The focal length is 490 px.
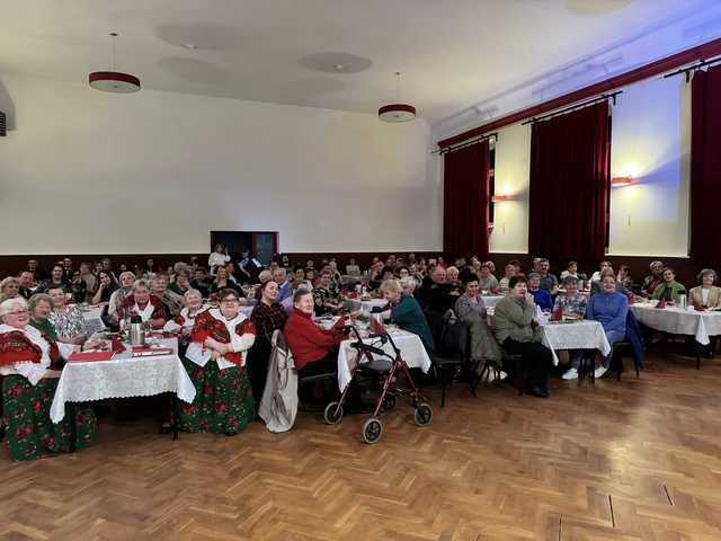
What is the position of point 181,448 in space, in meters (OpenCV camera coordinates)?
(-1.39, 1.38, 3.79)

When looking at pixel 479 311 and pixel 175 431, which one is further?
pixel 479 311

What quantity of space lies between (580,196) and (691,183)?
2.01 metres

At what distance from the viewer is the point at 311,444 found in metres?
3.85

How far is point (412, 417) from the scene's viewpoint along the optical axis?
4430 millimetres

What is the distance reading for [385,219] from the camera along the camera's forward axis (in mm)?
14031

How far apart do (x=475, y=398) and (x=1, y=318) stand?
164 inches

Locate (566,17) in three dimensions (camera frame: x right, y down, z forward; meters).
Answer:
(3.11, -3.83, 7.38)

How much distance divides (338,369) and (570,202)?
289 inches

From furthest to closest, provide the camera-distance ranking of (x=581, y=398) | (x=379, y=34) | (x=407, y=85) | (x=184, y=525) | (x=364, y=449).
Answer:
(x=407, y=85), (x=379, y=34), (x=581, y=398), (x=364, y=449), (x=184, y=525)

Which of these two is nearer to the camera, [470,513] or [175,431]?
[470,513]

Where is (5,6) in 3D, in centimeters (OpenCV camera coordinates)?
(-521, -387, 714)

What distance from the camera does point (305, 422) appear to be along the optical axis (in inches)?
170

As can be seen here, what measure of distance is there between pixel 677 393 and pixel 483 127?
27.9 ft

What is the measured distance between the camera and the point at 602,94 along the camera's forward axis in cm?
898

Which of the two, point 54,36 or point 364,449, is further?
point 54,36

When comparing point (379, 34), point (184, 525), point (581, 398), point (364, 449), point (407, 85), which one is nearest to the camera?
point (184, 525)

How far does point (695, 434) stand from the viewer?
13.1 ft

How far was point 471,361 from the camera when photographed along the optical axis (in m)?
5.23

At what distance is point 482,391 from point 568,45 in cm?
659

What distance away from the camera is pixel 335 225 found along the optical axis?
1345cm

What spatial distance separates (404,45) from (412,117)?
188 cm

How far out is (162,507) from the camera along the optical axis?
2.93 meters
